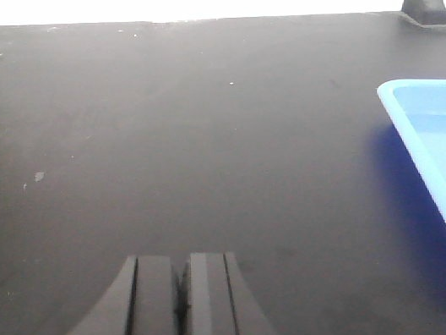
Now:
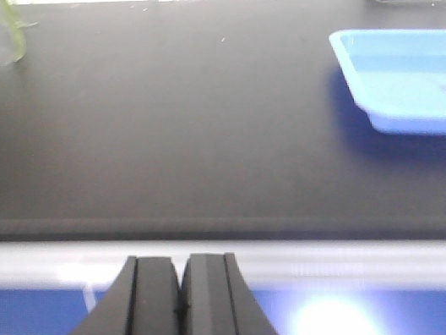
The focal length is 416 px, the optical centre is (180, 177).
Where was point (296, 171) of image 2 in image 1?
out of view
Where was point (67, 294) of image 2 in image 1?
out of view
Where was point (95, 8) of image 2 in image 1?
[74, 33]
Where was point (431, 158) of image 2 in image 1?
out of view
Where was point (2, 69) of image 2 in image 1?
out of view
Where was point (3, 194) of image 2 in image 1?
out of view
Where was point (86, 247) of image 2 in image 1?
out of view
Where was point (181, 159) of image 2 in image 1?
hidden
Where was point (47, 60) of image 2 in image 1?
[5, 113]
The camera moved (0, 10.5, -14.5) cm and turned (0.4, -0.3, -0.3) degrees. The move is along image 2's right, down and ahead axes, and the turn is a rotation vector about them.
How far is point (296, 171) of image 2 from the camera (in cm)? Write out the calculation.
In image 1: out of view, so can't triangulate
Depth ≈ 37.7 cm
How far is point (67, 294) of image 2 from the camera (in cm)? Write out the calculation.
In image 1: out of view, so can't triangulate
Depth ≈ 41.4 cm
